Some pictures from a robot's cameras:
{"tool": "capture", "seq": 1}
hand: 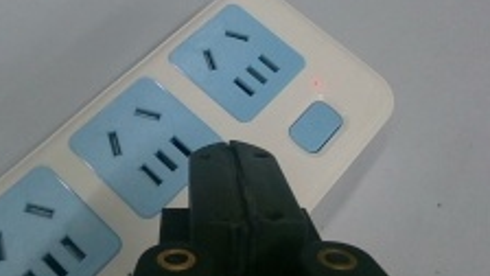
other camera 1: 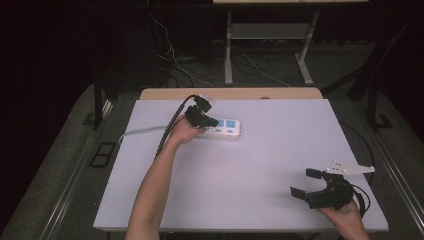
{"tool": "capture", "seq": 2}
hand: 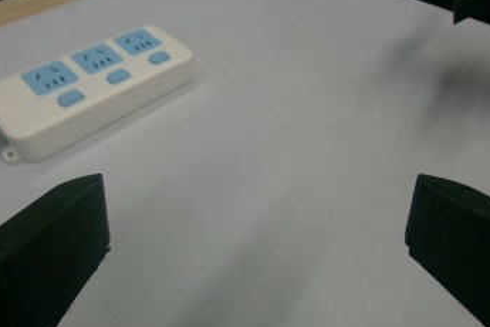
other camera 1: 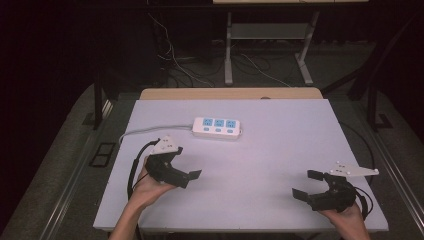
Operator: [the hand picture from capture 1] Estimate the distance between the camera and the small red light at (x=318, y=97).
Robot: 154 mm or so.
